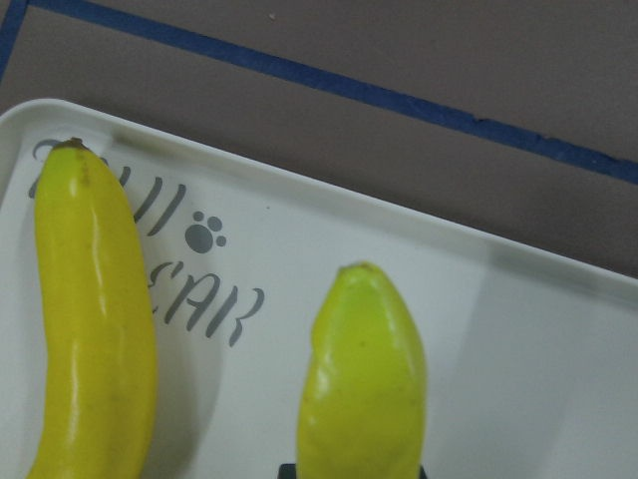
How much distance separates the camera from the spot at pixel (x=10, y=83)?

233 mm.

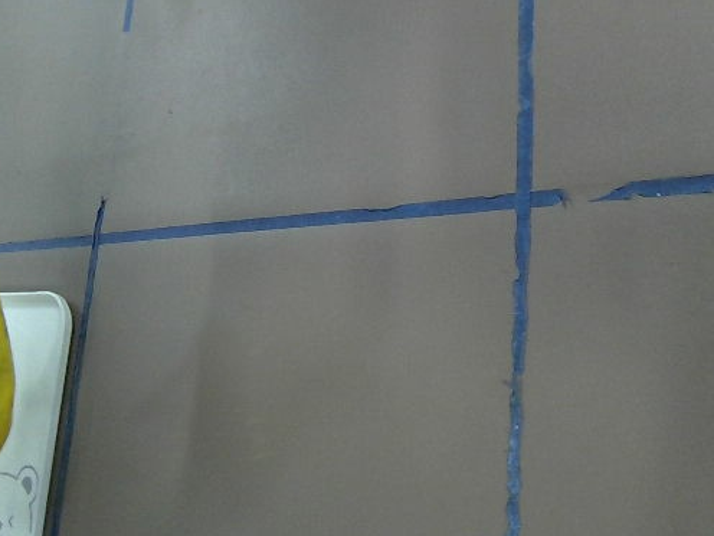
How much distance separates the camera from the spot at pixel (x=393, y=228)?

446 mm.

